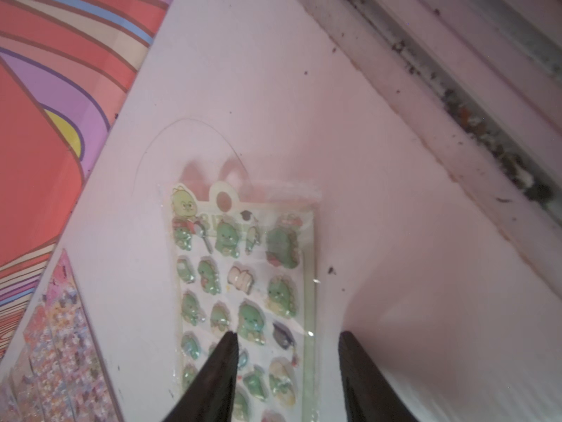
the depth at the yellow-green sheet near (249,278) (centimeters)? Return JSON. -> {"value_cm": 12.7}
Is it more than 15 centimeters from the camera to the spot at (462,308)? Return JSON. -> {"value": false}
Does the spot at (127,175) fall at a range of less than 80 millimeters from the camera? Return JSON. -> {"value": false}
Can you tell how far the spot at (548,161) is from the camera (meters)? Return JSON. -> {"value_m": 0.068}
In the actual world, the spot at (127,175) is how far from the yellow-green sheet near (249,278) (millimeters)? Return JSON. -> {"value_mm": 132}
